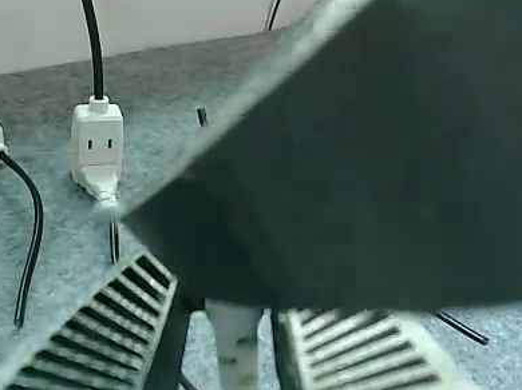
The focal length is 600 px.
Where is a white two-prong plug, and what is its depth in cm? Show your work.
Position in the image: (98, 120)
Edge pixels: (97, 100), (97, 199)
Apparent size = 199 - 100 = 99 px
True size ~ 5.9 cm
Depth = focal length * true size / apparent size = 600 * 5.9 / 99 = 35.8 cm
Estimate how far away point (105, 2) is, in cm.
52.9
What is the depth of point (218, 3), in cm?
62.5
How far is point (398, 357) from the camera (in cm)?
8.7
